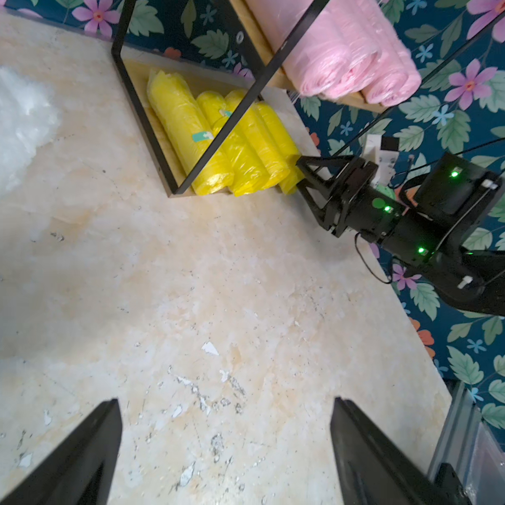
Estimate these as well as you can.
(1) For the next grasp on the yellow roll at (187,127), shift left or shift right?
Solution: left
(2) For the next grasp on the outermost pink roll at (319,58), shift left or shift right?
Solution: right
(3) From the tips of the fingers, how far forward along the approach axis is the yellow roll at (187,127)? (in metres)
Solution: 0.302 meters
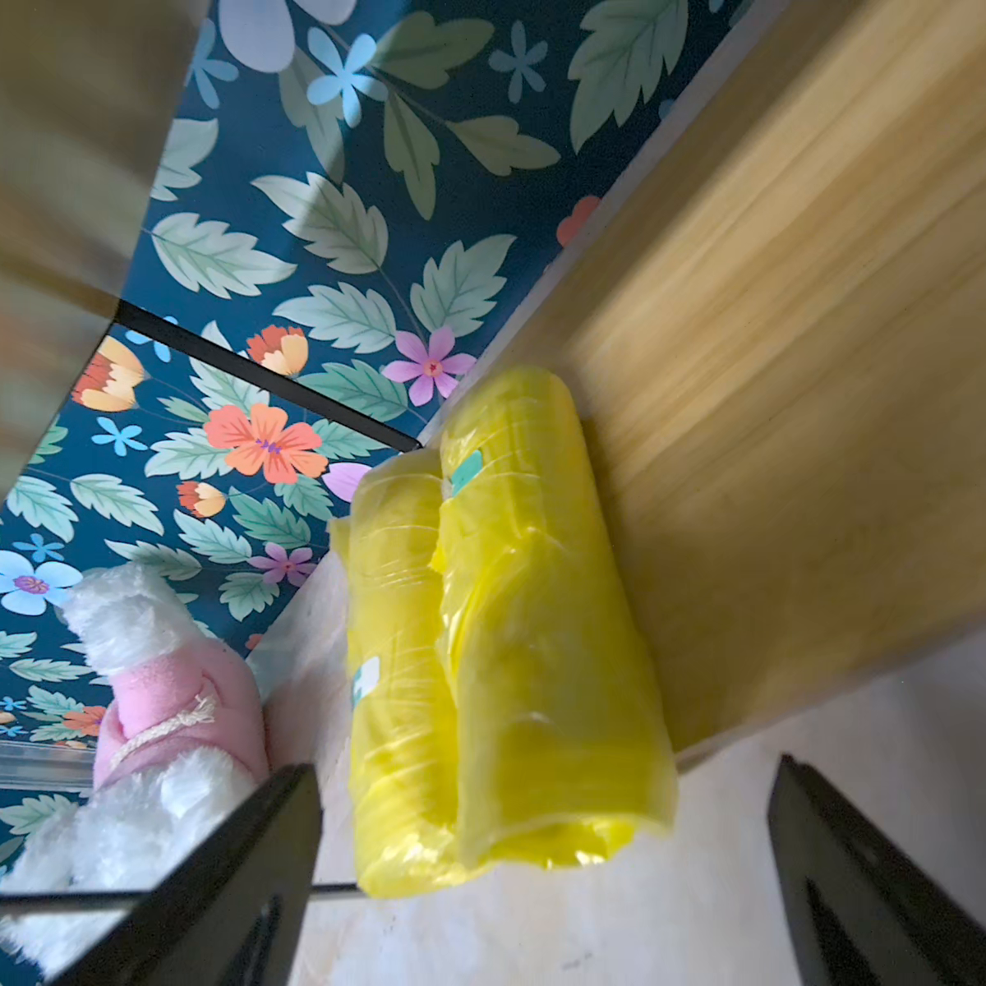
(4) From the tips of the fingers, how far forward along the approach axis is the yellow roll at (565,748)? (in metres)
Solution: 0.014 meters
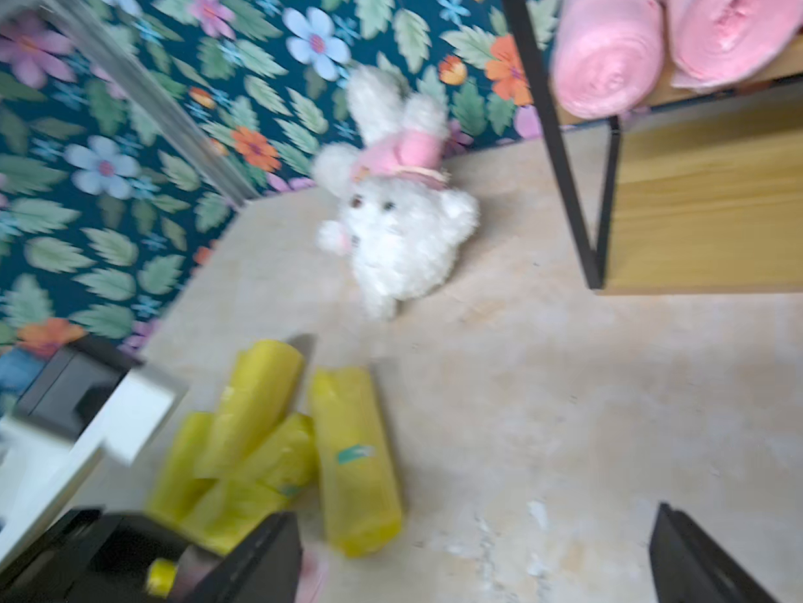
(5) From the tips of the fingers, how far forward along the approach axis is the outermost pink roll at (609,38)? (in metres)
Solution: 0.161 meters
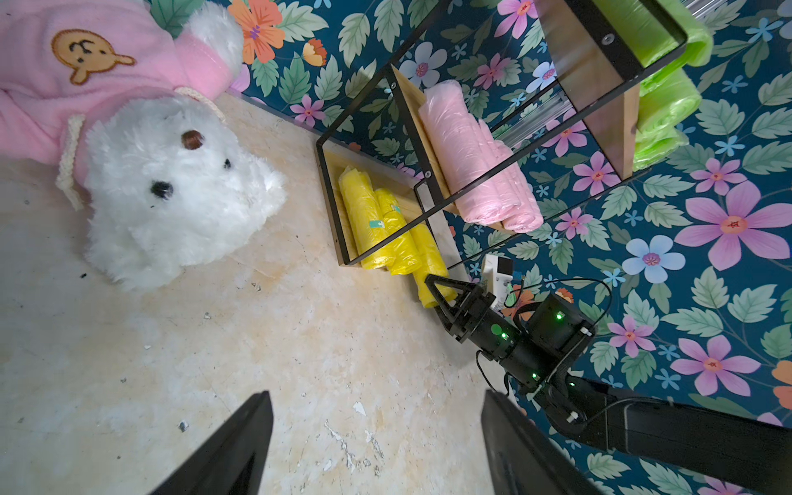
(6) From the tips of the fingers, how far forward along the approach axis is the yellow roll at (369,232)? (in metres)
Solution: 0.304 meters
